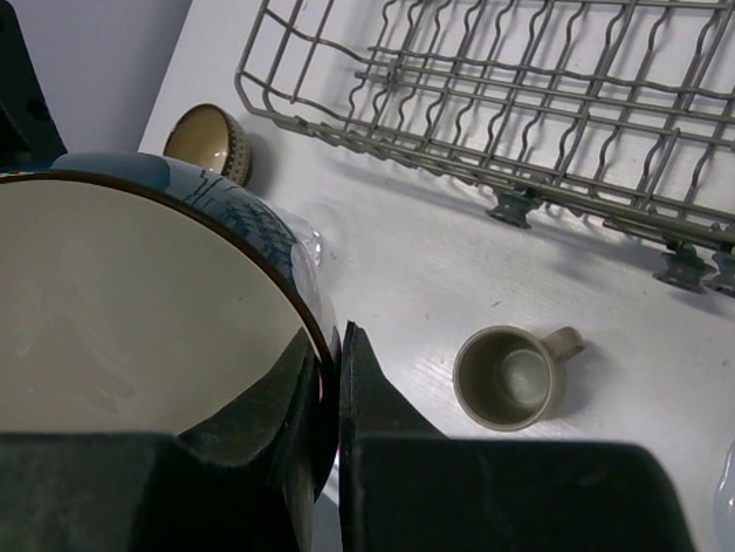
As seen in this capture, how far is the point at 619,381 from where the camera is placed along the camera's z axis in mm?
355

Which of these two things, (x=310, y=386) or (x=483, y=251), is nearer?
(x=310, y=386)

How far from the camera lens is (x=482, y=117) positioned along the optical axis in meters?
0.433

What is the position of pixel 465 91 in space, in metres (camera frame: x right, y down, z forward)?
(0.081, -0.152, 0.444)

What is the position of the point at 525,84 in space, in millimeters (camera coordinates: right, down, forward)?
(122, -147, 415)

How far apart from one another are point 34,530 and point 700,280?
0.349 meters

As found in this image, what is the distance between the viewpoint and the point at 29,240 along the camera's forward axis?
120mm

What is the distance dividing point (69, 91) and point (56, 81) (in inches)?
0.72

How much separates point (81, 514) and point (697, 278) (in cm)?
34.5

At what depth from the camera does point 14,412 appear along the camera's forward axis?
0.477 feet

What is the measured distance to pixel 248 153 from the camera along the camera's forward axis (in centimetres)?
55.8

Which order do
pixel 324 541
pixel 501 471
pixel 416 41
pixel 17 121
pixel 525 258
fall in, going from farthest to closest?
1. pixel 416 41
2. pixel 525 258
3. pixel 17 121
4. pixel 324 541
5. pixel 501 471

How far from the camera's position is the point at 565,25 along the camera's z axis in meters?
0.404

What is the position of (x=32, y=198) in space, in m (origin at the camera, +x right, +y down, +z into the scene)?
(-0.071, -0.016, 0.111)

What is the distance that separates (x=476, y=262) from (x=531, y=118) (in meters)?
0.116

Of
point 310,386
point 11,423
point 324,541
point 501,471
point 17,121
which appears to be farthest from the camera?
point 17,121

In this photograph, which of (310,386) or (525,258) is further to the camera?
(525,258)

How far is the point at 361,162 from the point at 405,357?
0.605ft

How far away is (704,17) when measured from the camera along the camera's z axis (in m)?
0.353

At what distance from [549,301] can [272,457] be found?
351 mm

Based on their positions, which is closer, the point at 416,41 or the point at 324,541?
the point at 324,541

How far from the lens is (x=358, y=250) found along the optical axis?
49.0 cm

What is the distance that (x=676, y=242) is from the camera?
1.037 ft
